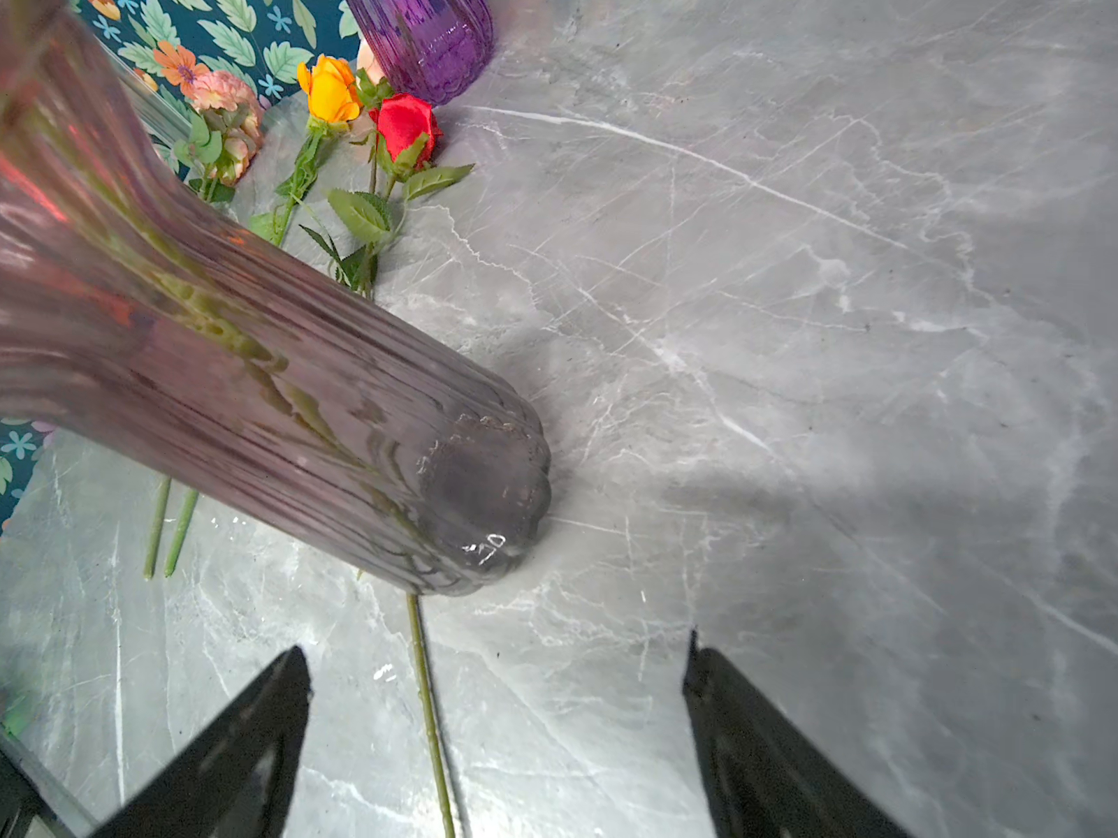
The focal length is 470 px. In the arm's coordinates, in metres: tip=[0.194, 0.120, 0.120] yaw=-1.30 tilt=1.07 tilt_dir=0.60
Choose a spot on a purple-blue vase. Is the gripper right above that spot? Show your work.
Purple-blue vase: pixel (432, 39)
Where the gripper would land: (641, 679)
Error right in the picture ≈ -0.083 m
Error up in the picture ≈ 0.429 m
Picture right, in the arm's axes = (cos(yaw), sin(yaw)) = (cos(-1.30), sin(-1.30)) = (0.267, -0.964)
Picture up, in the arm's axes = (-sin(yaw), cos(yaw)) = (0.964, 0.267)
Move = error right * picture right + error up * picture up = -0.083 * (0.267, -0.964) + 0.429 * (0.964, 0.267) = (0.391, 0.195) m
Goal = tip + move = (0.194, 0.120) + (0.391, 0.195) = (0.585, 0.315) m
Distance to move = sqrt(0.391^2 + 0.195^2) = 0.437 m
Lined up (within 0.02 m)? 0.437 >= 0.02, so no
